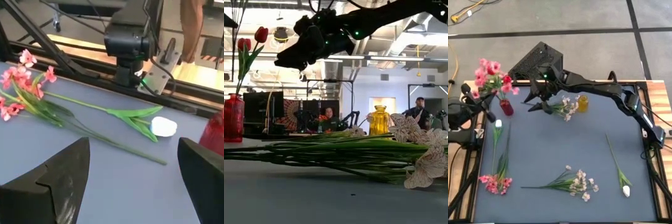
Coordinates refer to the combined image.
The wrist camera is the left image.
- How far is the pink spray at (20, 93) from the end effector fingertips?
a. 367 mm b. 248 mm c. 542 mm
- a
